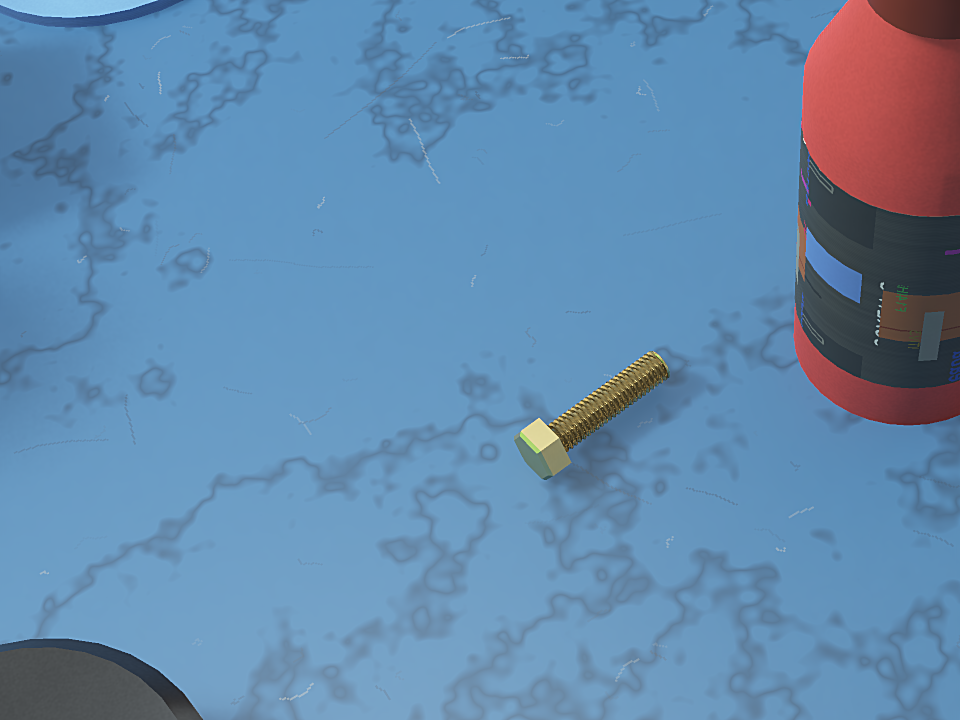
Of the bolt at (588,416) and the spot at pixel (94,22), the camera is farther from the spot at pixel (94,22).
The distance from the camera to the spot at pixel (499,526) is 387 millimeters.
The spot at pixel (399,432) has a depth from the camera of 405 millimeters.
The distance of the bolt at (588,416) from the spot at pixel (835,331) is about 59 millimeters.
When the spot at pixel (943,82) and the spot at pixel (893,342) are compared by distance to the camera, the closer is the spot at pixel (943,82).
